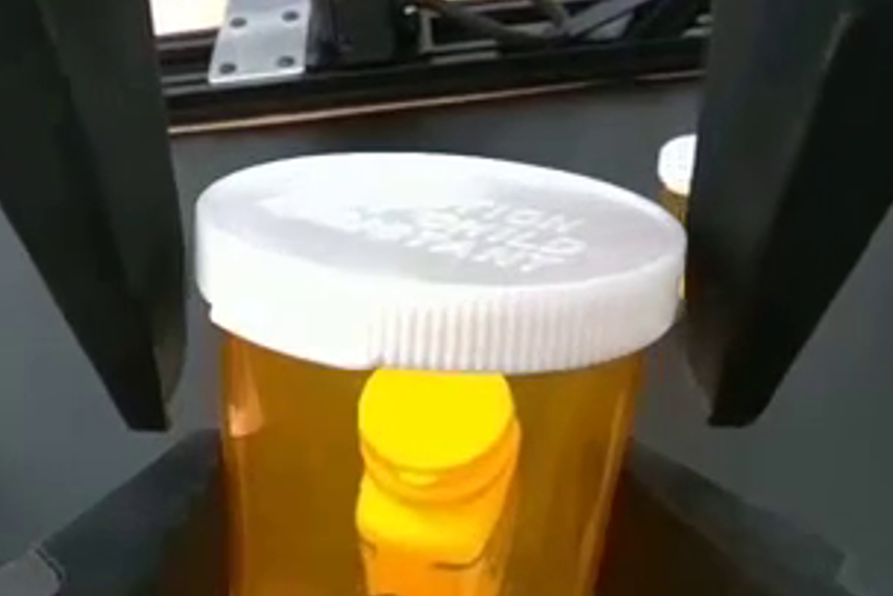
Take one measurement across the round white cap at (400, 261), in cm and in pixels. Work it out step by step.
Physical size ≈ 4.1 cm
Edge pixels: (197, 257), (678, 268)
Apparent size = sqrt((678 - 197)^2 + (268 - 257)^2) = 481 px
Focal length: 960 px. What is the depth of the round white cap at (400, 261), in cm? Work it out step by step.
Distance = focal length * physical size / apparent size = 960 * 4.1 / 481 = 8.2 cm
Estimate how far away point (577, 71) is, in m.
0.47
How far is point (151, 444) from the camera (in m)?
0.34
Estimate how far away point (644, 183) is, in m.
0.41
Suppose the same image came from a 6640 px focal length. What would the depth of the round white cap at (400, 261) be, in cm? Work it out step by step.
Distance = focal length * physical size / apparent size = 6640 * 4.1 / 481 = 56.6 cm
